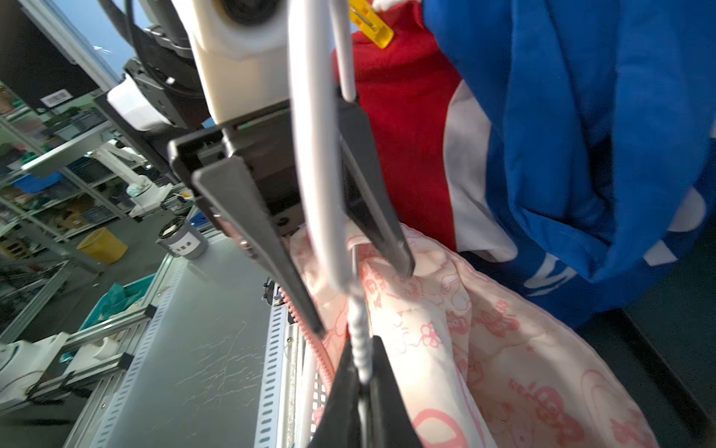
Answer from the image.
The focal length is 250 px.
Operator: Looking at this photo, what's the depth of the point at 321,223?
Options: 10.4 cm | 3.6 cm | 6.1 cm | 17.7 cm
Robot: 6.1 cm
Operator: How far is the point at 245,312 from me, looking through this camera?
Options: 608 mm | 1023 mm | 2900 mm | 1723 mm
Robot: 608 mm
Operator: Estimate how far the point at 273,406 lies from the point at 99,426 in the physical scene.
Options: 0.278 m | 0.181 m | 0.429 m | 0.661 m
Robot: 0.429 m
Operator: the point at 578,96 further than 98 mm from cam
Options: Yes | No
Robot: Yes
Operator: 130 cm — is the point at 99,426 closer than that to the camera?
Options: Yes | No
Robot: Yes
